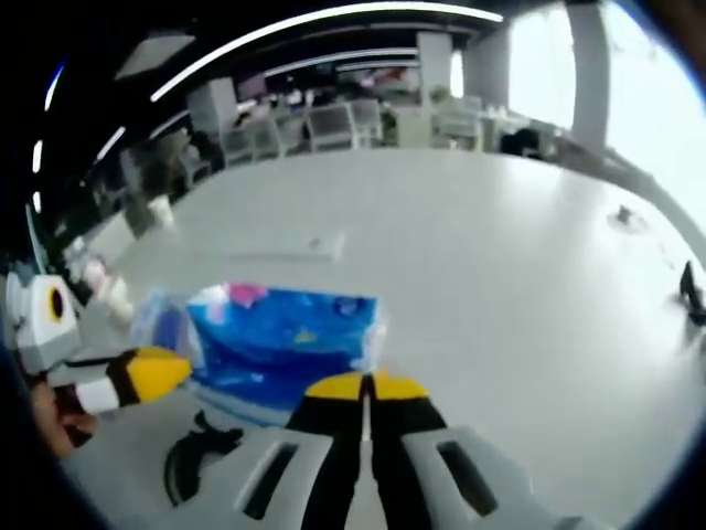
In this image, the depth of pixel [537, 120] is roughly 143.0 cm.
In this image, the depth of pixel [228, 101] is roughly 354.6 cm.
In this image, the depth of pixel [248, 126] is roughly 192.2 cm.
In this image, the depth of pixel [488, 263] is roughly 28.1 cm.
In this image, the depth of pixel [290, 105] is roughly 278.8 cm.
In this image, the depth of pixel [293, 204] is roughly 45.3 cm.
